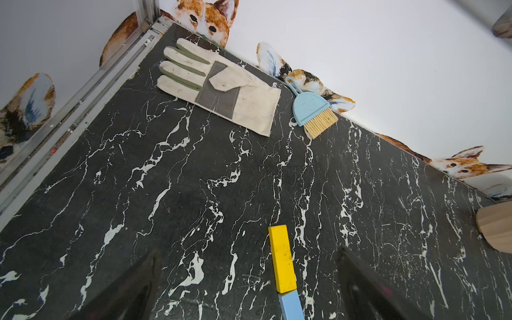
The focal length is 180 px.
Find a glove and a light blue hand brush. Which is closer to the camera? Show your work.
Glove: at (201, 78), depth ~ 37.0 cm
Light blue hand brush: at (313, 115), depth ~ 43.3 cm
Comparison: 37.0 < 43.3
Answer: glove
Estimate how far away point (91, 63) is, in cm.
34.4
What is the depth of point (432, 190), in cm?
48.9
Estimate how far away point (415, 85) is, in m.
0.392
